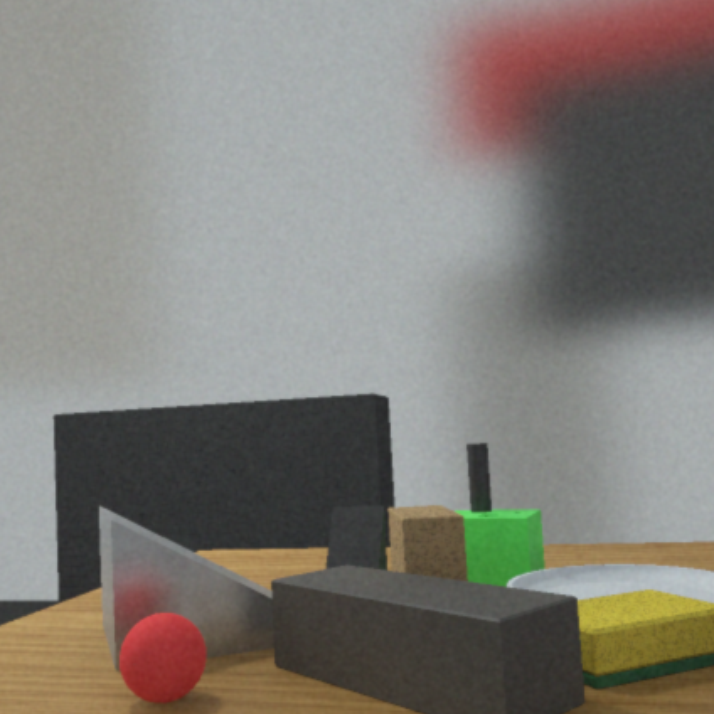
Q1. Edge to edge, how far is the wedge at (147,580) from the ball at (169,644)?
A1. 4.5 centimetres

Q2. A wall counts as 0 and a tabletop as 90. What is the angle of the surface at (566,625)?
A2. 0°

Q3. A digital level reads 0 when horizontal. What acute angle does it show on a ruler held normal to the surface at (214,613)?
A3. 0°

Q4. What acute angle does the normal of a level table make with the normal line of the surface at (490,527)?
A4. 89°

